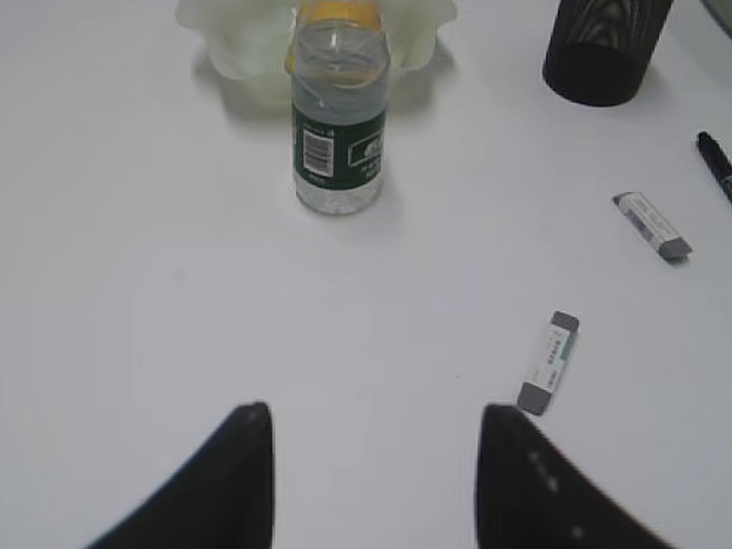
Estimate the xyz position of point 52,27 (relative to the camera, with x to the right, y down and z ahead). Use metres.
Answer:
(-0.260, -0.205, 0.606)

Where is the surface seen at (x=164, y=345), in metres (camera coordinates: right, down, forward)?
(-0.113, 0.040, 0.409)

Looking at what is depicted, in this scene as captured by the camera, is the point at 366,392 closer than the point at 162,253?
Yes

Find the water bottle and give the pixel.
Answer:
[338, 94]

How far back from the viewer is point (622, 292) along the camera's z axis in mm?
449

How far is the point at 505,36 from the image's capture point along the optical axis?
62.8cm

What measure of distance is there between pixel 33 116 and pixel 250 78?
16.5cm

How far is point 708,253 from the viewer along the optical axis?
0.473 m

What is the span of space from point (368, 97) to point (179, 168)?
16.0 cm

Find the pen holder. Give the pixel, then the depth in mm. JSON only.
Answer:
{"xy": [610, 20], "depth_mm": 517}

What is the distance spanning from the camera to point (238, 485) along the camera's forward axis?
9.3 cm

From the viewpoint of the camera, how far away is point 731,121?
0.563m

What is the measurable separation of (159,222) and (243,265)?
0.218ft

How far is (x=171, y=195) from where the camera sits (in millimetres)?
486

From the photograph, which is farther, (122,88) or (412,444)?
(122,88)

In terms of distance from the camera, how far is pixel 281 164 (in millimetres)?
511

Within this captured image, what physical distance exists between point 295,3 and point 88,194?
25.7 centimetres

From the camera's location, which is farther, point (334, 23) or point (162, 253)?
point (162, 253)

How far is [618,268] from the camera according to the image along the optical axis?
461 mm

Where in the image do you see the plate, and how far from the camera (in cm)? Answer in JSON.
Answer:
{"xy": [216, 12], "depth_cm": 57.0}
